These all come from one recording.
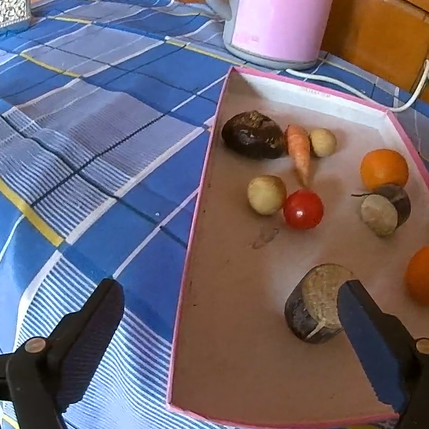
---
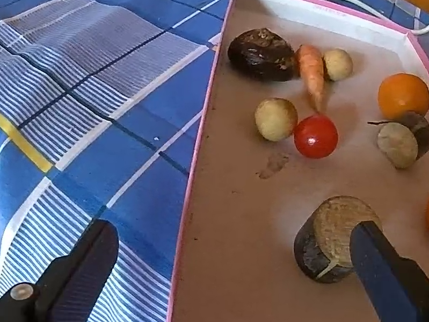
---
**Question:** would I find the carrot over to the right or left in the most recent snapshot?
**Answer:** right

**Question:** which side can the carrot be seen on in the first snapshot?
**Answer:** right

